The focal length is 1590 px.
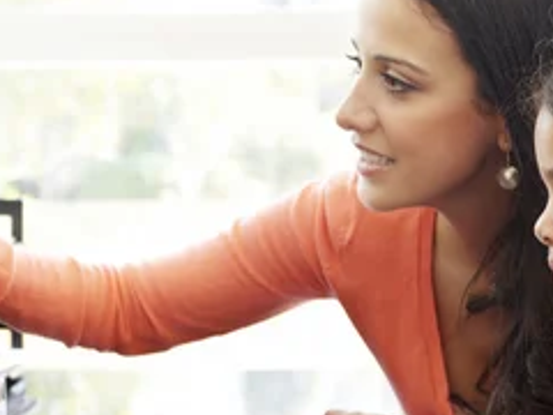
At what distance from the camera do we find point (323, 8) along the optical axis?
2.69 meters

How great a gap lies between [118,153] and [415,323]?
3.85ft

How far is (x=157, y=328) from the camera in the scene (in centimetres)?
182

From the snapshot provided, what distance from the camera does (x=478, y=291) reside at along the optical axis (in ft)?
5.38

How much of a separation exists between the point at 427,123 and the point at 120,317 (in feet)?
1.52

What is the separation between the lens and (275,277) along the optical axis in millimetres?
1796

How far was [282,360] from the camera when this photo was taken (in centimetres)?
275

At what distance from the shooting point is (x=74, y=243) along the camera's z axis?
9.04ft

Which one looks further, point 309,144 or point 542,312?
point 309,144

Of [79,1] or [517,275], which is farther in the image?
[79,1]

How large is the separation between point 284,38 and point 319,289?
959 mm

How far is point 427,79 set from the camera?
5.04ft

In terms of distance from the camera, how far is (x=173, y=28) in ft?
8.85

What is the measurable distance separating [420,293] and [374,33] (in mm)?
288

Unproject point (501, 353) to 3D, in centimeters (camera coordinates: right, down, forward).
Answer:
(22, 14, 157)

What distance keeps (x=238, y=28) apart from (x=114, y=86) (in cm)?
24

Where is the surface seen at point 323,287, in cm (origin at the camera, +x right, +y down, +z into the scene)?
(5, 9, 180)

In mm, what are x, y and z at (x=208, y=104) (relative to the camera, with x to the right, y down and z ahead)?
(-116, -174, 2722)

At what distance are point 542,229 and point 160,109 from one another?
61.6 inches

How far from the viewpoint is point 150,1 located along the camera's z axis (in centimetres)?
275
